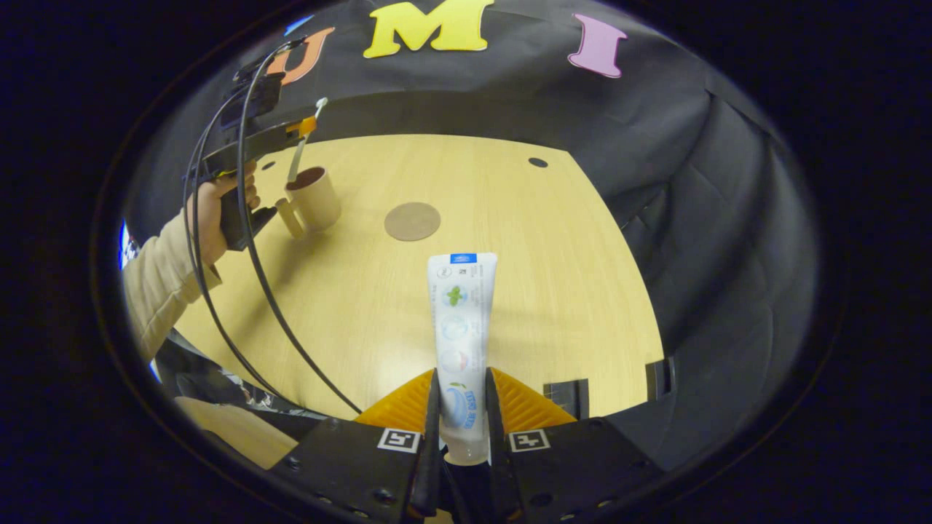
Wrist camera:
Operator: How far should the jaws open to grab the round brown coaster?
(A) 0.056 metres
(B) 0.094 metres
Robot: B
Operator: Who's closer to the camera, the round brown coaster or the white toothpaste tube?
(A) the white toothpaste tube
(B) the round brown coaster
Robot: A
Operator: The wooden desktop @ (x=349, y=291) and the tan cup @ (x=313, y=196): distance?
(A) 0.173 metres
(B) 0.083 metres
(C) 0.040 metres
Robot: A
